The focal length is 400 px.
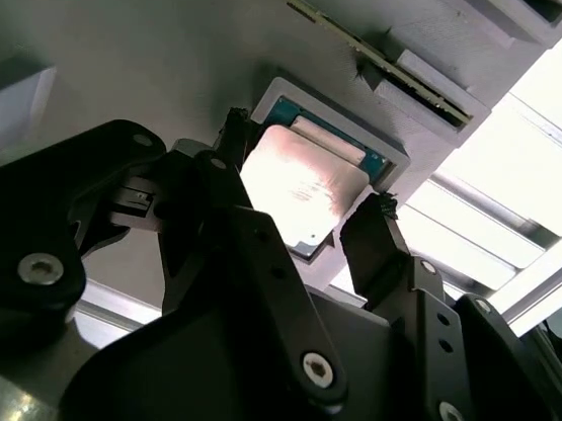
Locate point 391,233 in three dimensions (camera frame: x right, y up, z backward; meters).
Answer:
(0.035, -0.007, -0.129)

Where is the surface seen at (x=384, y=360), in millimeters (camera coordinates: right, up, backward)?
(20, -30, -80)

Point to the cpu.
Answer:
[301,188]

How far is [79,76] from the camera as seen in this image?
14.1 cm

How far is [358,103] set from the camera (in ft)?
0.475

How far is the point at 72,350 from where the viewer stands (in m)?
0.063

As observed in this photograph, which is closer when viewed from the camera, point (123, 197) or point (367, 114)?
point (123, 197)

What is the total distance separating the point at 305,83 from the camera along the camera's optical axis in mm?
141

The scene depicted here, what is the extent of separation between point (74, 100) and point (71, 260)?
4.06 inches

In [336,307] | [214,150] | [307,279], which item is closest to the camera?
[336,307]

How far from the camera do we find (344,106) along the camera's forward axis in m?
0.146

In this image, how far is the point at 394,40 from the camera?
0.130 metres

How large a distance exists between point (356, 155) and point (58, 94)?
11.2cm

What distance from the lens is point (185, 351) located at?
64mm

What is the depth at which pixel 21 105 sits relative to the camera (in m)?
0.135

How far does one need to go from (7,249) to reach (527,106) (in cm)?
17.0

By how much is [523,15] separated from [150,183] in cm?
10.9

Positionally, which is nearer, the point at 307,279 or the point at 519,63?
the point at 519,63
